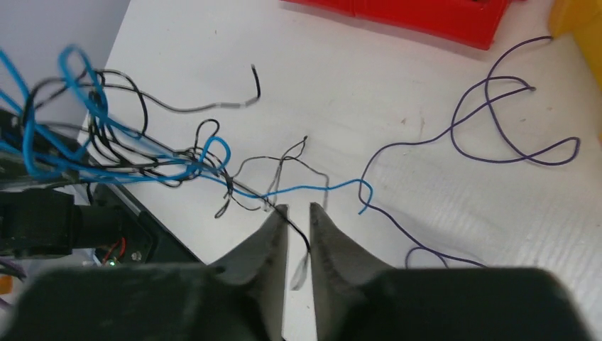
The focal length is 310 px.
> Guess how far the spot at (194, 116) is from the lens. Measure in centimetres.
42.0 centimeters
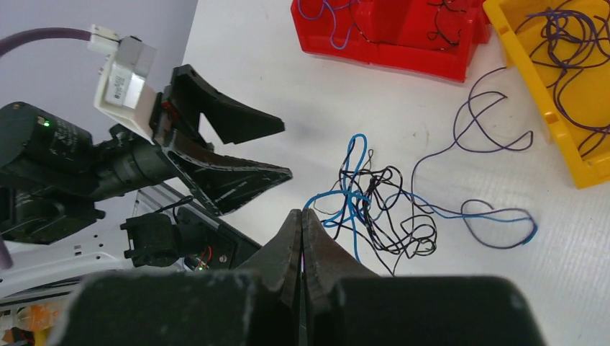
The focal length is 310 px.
> Guess how far the spot at (592, 239) is from the lens. Measure in centimetres.
27.5 centimeters
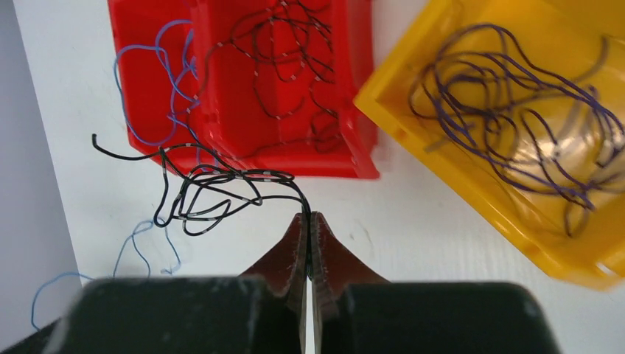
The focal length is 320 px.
> Guess how far the spot at (494, 263) is from the lens. Measure in centimetres.
24.1 centimeters
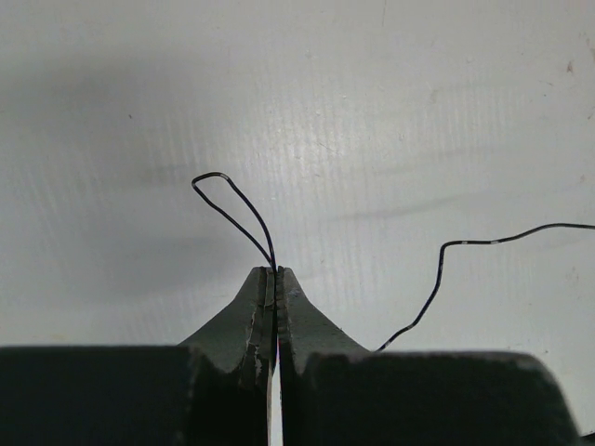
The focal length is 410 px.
> Guess how far the spot at (234, 104) is from the lens. Measure in centimetres.
17.8 centimeters
